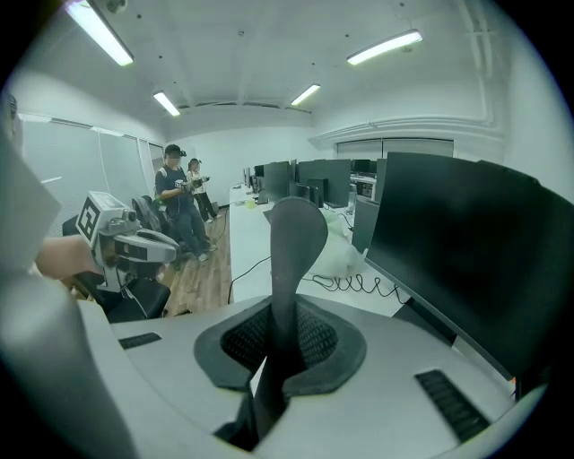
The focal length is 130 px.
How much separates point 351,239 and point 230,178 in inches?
163.71

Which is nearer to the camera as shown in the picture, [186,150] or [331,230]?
[331,230]

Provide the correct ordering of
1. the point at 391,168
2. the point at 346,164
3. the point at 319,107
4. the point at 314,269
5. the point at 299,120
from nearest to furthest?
the point at 391,168, the point at 314,269, the point at 346,164, the point at 319,107, the point at 299,120

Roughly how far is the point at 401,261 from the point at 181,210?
7.456 feet

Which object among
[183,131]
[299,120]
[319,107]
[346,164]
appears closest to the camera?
[346,164]

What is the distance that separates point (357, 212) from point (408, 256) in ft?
1.052

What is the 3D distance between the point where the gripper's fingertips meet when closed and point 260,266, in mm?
526

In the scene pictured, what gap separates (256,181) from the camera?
7.669ft

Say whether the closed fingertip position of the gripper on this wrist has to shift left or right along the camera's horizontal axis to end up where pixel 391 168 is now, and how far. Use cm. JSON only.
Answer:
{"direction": "right", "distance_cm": 26.1}

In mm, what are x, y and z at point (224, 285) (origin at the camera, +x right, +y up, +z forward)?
(-727, -691, 1444)

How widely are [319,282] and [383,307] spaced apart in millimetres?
239

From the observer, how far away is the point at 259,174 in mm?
2872

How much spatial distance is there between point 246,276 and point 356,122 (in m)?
4.048

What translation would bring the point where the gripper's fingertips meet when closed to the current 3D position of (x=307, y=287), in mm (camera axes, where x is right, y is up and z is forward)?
(84, -173, 372)

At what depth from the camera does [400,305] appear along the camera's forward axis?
33.1 centimetres

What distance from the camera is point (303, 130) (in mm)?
4234

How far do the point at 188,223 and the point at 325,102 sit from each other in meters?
4.974

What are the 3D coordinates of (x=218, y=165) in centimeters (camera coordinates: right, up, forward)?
(-206.4, 186.6, 366.1)

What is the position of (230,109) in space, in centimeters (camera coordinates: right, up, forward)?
(-173.6, 360.4, 322.4)

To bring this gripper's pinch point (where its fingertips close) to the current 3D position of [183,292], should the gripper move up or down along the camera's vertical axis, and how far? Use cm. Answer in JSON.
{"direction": "down", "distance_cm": 73.7}

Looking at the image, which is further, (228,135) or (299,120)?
(299,120)

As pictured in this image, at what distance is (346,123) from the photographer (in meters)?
2.966

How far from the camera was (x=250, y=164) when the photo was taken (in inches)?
157.61

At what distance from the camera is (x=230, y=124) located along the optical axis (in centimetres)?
338.7

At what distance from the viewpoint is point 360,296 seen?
40.4 centimetres

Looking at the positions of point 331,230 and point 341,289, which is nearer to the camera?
point 341,289

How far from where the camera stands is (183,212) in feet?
5.507
